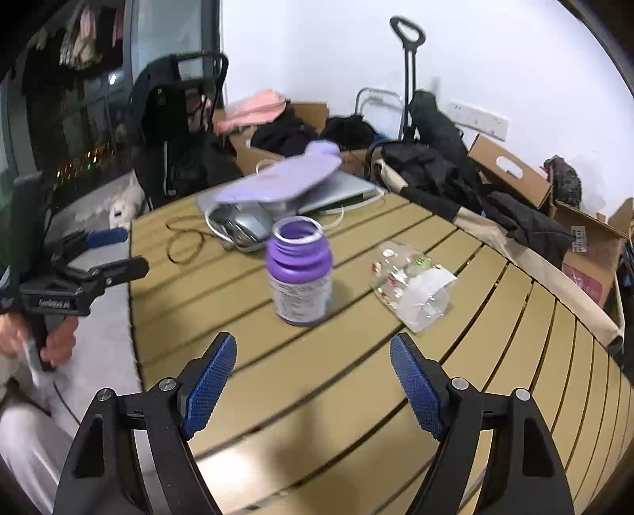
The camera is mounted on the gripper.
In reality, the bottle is 2 in wide.
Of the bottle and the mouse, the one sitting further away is the mouse.
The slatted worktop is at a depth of 7 in.
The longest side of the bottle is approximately 4 in.
